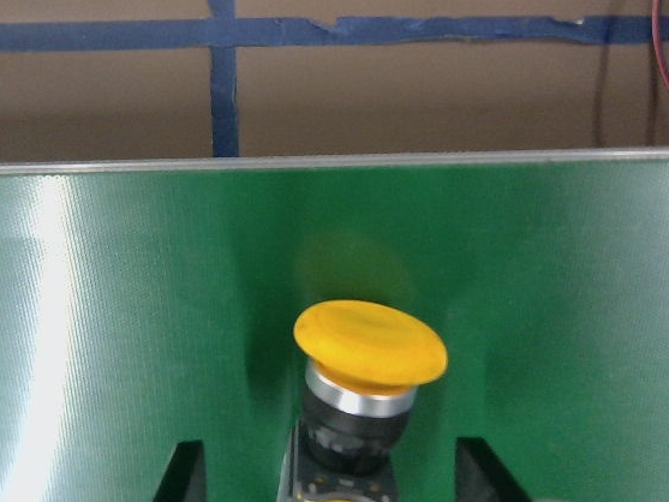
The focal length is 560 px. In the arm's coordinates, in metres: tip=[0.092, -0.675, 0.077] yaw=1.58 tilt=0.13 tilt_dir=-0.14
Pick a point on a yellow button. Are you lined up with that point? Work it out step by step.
Yellow button: at (369, 346)
Where the gripper would land: (329, 466)
Offset right in the picture ≈ 0.010 m
Offset up in the picture ≈ 0.040 m
Picture right, in the arm's axes = (cos(yaw), sin(yaw)) = (cos(1.58), sin(1.58)) = (-0.009, 1.000)
Picture up, in the arm's axes = (-sin(yaw), cos(yaw)) = (-1.000, -0.009)
Move = offset right × picture right + offset up × picture up = 0.010 × (-0.009, 1.000) + 0.040 × (-1.000, -0.009) = (-0.040, 0.010) m
Goal = tip + move = (0.092, -0.675) + (-0.040, 0.010) = (0.052, -0.665) m
Distance to move = √((-0.040)² + 0.010²) = 0.041 m
Lined up (within 0.02 m)? 0.041 ≥ 0.02, so no
